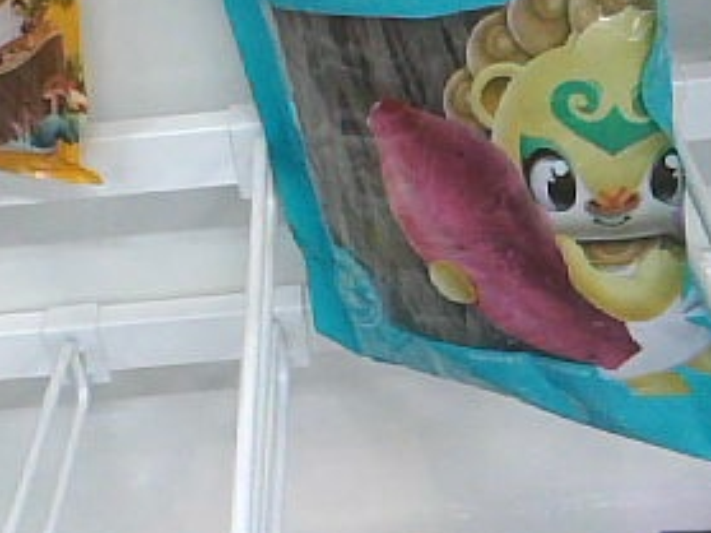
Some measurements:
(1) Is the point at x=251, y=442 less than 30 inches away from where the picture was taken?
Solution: Yep.
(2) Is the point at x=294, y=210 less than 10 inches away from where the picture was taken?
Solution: Nope.
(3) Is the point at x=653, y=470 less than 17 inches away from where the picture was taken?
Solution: Nope.
